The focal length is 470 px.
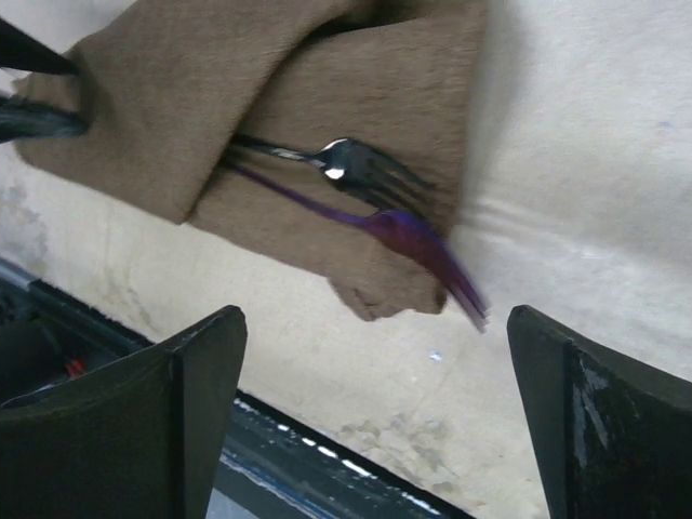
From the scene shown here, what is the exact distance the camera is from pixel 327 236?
20.6 cm

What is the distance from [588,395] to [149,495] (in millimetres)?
88

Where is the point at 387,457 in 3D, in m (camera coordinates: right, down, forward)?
(0.025, 0.119, 0.278)

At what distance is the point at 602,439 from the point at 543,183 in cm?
11.2

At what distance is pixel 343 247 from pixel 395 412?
0.365 ft

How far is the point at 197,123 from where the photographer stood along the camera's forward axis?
206 mm

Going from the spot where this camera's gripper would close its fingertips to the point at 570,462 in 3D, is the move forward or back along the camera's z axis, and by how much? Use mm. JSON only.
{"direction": "back", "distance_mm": 49}

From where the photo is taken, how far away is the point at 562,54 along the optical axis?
0.154 m

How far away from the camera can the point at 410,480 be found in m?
0.275

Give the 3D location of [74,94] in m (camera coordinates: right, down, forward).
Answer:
(-0.137, -0.084, 0.249)

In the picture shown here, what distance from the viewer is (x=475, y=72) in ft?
0.562

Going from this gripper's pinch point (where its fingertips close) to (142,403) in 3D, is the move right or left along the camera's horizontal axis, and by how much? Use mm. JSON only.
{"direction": "left", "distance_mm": 47}

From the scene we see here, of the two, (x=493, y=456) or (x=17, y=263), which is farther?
(x=17, y=263)

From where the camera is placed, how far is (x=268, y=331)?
0.290 meters

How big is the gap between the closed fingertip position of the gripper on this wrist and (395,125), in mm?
70

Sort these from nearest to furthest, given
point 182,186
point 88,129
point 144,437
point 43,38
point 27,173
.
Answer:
point 144,437 → point 182,186 → point 88,129 → point 43,38 → point 27,173

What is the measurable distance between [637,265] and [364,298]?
111 mm

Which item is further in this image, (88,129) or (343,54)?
(88,129)

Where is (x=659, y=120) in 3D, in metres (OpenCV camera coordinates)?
(0.103, -0.046, 0.146)

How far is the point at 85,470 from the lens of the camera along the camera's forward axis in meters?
0.073

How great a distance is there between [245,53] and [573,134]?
4.92 inches

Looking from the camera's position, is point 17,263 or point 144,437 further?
point 17,263

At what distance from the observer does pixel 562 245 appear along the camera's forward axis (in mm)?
178

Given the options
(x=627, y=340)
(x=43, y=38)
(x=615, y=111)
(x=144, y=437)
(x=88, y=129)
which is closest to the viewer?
(x=144, y=437)

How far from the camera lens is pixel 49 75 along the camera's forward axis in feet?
0.843

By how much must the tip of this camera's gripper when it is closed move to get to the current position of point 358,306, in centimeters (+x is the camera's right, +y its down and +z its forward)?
(-0.4, 0.5, 7.5)

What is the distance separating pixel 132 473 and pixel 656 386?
0.311 ft
